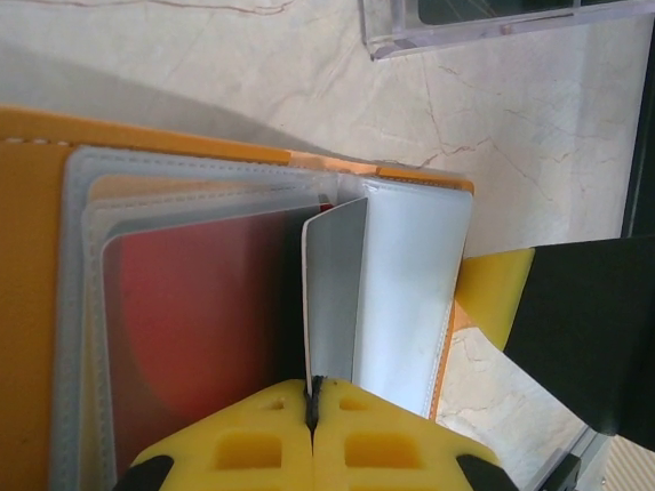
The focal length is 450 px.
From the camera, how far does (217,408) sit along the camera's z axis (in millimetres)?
98

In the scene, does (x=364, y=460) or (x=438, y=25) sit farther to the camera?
(x=438, y=25)

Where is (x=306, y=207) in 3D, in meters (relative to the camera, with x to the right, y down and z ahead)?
(-0.005, -0.009, 0.110)

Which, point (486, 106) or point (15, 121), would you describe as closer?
point (15, 121)

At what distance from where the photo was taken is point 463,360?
205mm

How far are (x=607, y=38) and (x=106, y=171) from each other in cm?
29.6

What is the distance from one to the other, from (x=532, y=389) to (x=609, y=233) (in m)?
0.155

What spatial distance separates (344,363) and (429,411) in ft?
0.231

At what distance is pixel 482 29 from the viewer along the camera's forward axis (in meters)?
0.117

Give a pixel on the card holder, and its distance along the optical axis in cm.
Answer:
(20, 306), 6.6 cm

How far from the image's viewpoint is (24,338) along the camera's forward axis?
6.8 cm

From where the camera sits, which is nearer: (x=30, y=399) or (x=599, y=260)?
(x=30, y=399)

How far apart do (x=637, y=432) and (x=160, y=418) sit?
12.8 cm

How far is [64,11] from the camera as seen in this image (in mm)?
68

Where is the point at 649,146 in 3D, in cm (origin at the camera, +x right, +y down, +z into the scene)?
(25.5, -7.8, 36.0)

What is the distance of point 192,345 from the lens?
9.1cm

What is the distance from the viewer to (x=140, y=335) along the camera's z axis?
82 millimetres

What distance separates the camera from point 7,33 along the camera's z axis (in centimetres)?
6.3
